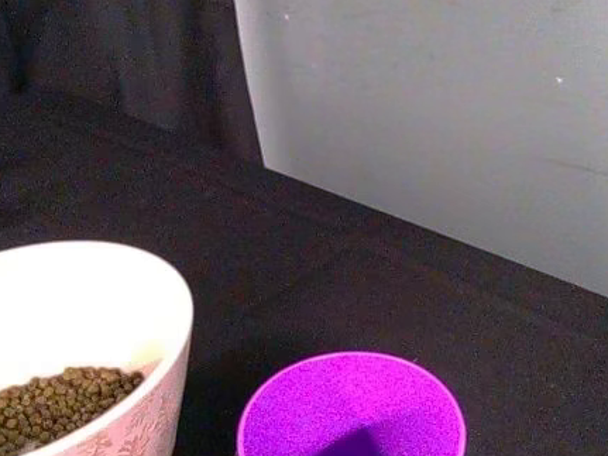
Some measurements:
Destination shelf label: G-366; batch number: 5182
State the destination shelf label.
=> The destination shelf label is G-366.
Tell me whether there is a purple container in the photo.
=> Yes, there is.
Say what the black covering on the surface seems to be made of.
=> It seems to be made of fabric.
Tell which is farther away: the surface at (371, 129) or the bowl at pixel (19, 397).
=> the surface at (371, 129)
Is the surface at (57, 291) in front of the surface at (323, 177), as seen from the camera?
=> yes
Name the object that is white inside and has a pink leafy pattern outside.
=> A bowl
